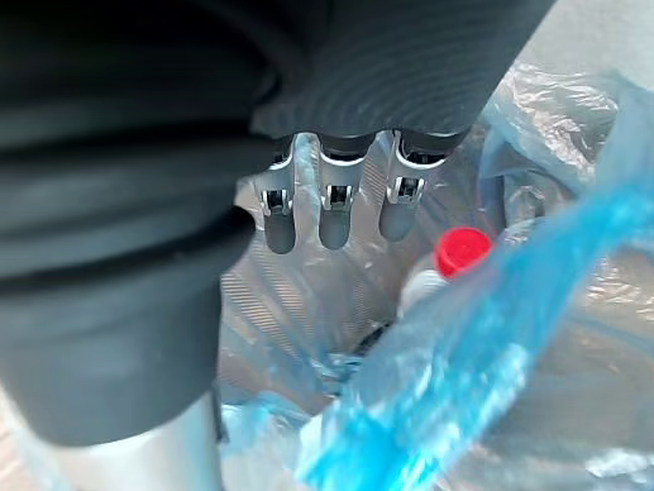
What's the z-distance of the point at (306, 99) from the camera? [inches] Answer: I'd estimate 2.6 inches.
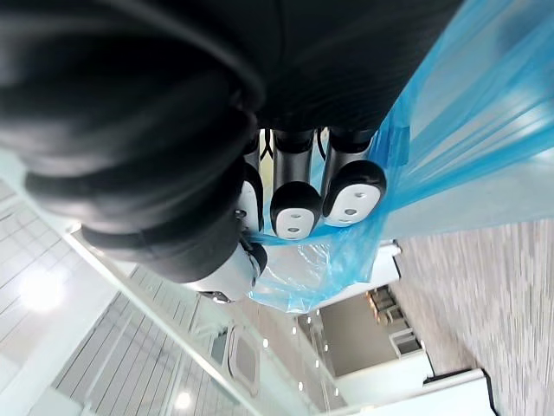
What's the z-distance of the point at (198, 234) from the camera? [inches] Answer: I'd estimate 2.8 inches.
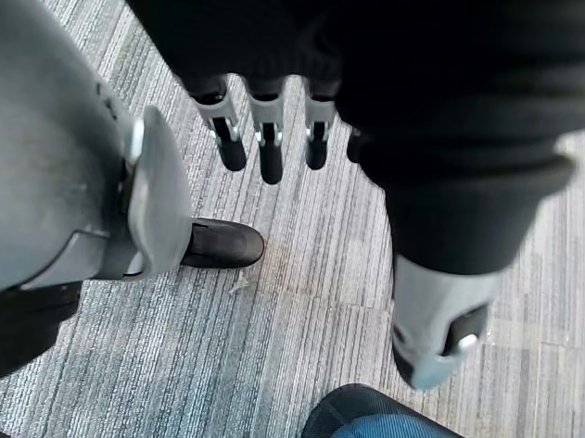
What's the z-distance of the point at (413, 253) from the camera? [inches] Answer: I'd estimate 2.3 inches.
